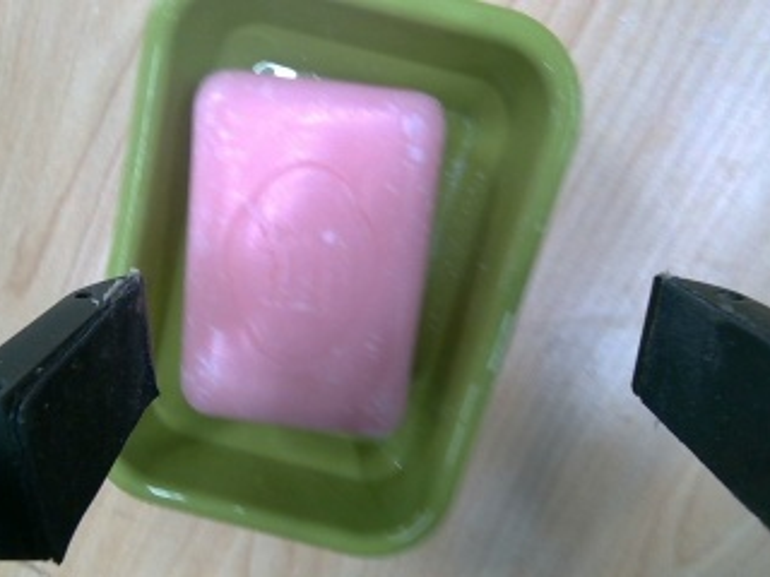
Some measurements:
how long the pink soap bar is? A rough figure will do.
approximately 3 inches

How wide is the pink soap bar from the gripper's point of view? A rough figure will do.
approximately 2 inches

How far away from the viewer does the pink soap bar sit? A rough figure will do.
approximately 4 inches

